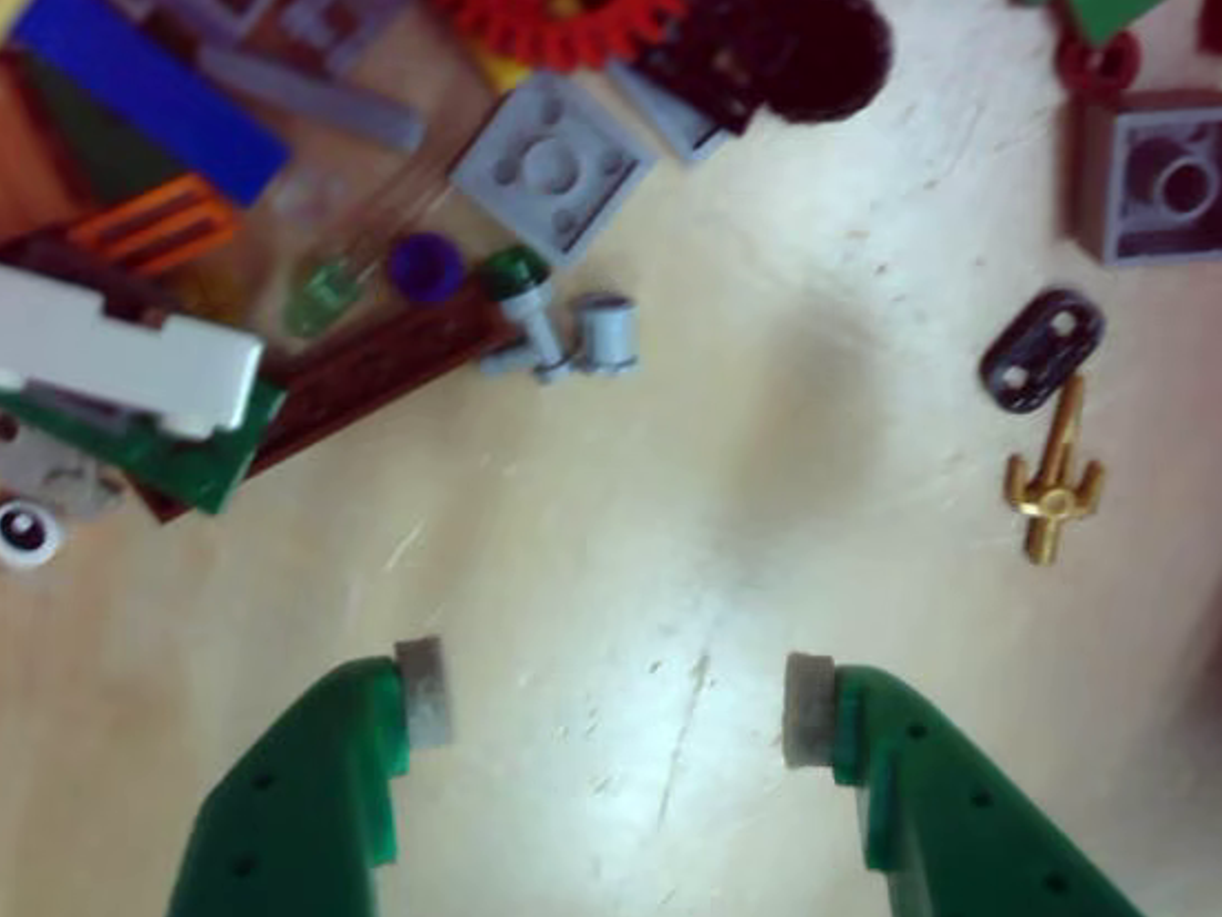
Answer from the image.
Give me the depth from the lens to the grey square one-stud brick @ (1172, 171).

5.4 in.

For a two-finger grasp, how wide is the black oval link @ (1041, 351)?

0.7 in.

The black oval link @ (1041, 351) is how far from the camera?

6.1 in.

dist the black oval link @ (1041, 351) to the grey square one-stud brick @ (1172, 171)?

1.5 in.

